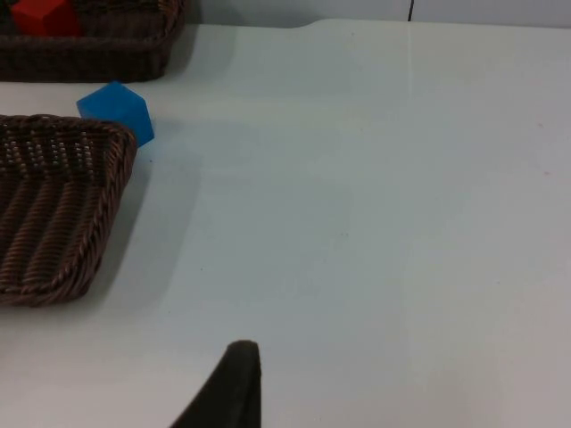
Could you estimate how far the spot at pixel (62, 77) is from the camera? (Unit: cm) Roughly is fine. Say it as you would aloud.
Sixty-four centimetres.

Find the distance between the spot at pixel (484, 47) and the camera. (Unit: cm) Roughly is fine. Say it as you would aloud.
Sixty-eight centimetres.

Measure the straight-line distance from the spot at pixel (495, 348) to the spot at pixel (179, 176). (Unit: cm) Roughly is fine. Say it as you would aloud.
Thirty-three centimetres.

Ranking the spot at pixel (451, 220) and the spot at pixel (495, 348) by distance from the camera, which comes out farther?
The spot at pixel (451, 220).

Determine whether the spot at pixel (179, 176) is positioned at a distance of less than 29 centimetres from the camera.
No.

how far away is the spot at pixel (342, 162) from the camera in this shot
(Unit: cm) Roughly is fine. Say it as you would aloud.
Fifty-six centimetres.

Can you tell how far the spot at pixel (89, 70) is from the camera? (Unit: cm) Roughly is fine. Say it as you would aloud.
Sixty-three centimetres.

